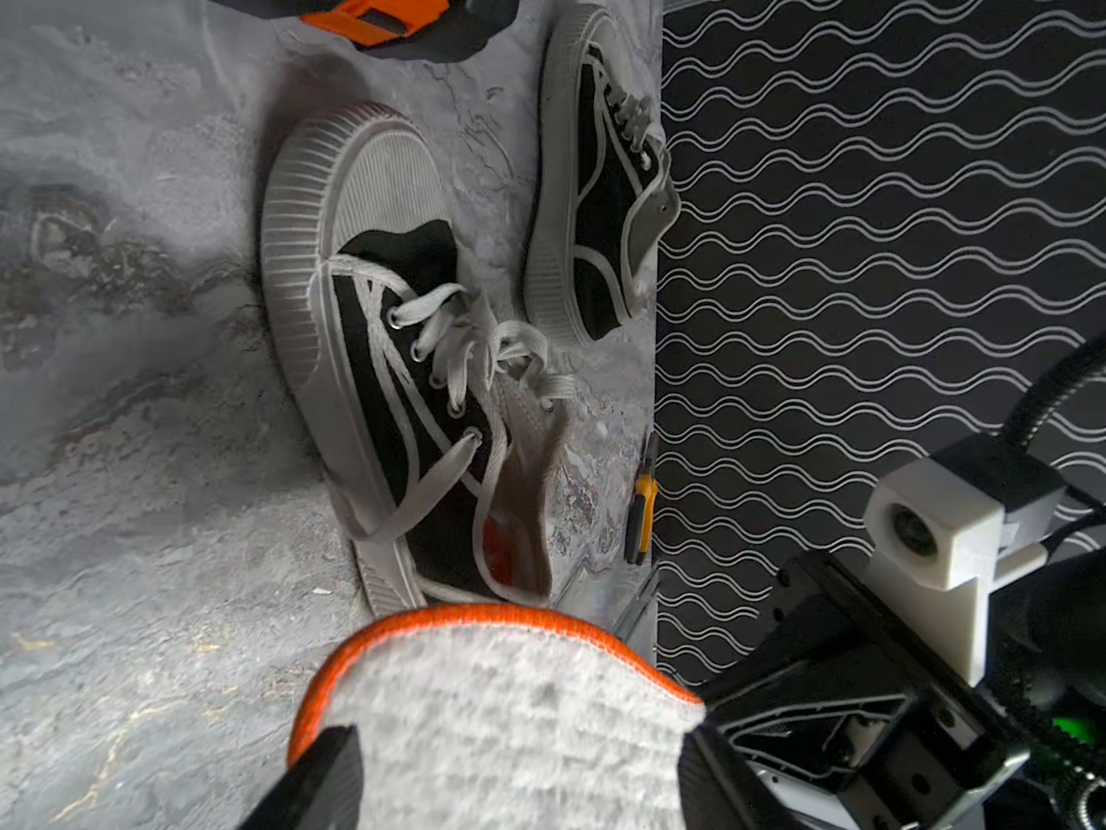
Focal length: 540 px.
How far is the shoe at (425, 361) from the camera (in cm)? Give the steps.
True size ≈ 10.2 cm
Edge pixels: (300, 408), (527, 324)
Apparent size = √((527 − 300)² + (408 − 324)²) = 242 px
Depth = focal length × true size ÷ apparent size = 540 × 10.2 ÷ 242 = 22.8 cm
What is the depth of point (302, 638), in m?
0.247
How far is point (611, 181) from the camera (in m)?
0.367
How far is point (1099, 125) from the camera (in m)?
0.522
